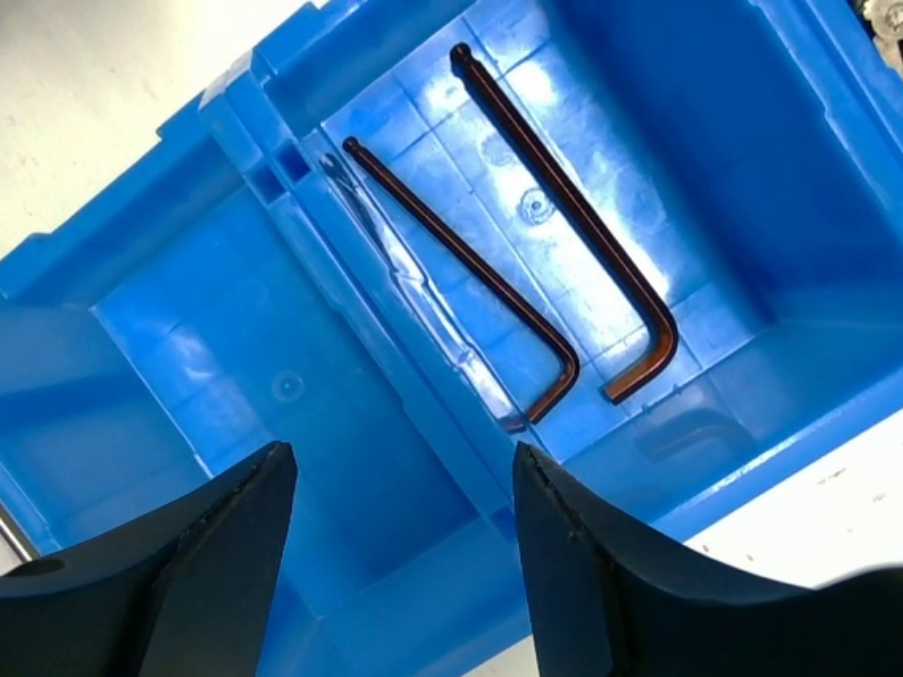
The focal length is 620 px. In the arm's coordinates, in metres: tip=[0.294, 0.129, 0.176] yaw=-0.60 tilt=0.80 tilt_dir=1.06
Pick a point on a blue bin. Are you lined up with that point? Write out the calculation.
Blue bin: at (240, 297)
Where the gripper would land if lowered vertically: (424, 425)
Gap right in the image ≈ -0.104 m
Gap up in the image ≈ 0.046 m
Image right, in the arm's axes = (cos(yaw), sin(yaw)) = (cos(-0.60), sin(-0.60)) = (0.825, -0.565)
Image up, in the arm's axes = (-sin(yaw), cos(yaw)) = (0.565, 0.825)
Move = gap right * image right + gap up * image up = -0.104 * (0.825, -0.565) + 0.046 * (0.565, 0.825) = (-0.060, 0.097) m
New position = tip + move = (0.294, 0.129) + (-0.060, 0.097) = (0.234, 0.226) m
Length of the move = sqrt((-0.060)^2 + 0.097^2) = 0.114 m
Lined up (within 0.02 m)? 0.114 >= 0.02, so no
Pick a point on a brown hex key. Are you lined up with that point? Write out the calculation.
Brown hex key: at (480, 83)
Where the gripper would land if lowered vertically: (424, 425)
Gap right in the image ≈ 0.015 m
Gap up in the image ≈ 0.144 m
Image right, in the arm's axes = (cos(yaw), sin(yaw)) = (cos(-0.60), sin(-0.60)) = (0.825, -0.565)
Image up, in the arm's axes = (-sin(yaw), cos(yaw)) = (0.565, 0.825)
Move = gap right * image right + gap up * image up = 0.015 * (0.825, -0.565) + 0.144 * (0.565, 0.825) = (0.094, 0.110) m
New position = tip + move = (0.294, 0.129) + (0.094, 0.110) = (0.388, 0.239) m
Length of the move = sqrt(0.094^2 + 0.110^2) = 0.145 m
Lined up (within 0.02 m)? 0.145 >= 0.02, so no
